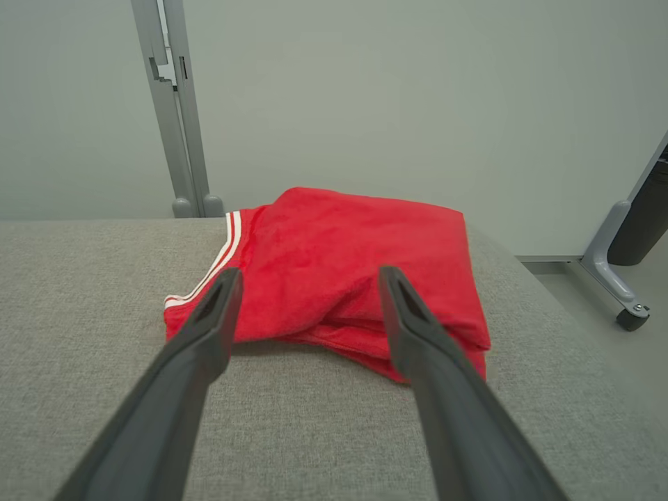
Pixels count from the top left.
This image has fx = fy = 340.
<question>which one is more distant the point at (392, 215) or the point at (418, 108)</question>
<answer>point at (418, 108)</answer>
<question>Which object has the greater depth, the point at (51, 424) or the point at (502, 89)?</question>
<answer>point at (502, 89)</answer>
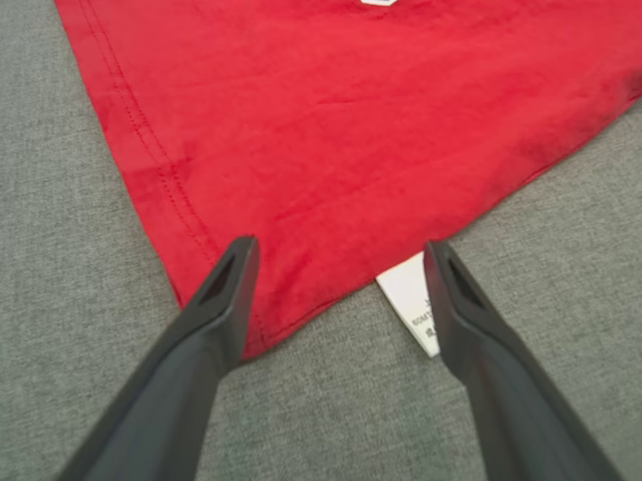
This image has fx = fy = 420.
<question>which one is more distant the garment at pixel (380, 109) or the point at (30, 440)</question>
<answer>garment at pixel (380, 109)</answer>
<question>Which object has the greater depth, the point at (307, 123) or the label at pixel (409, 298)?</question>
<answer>point at (307, 123)</answer>
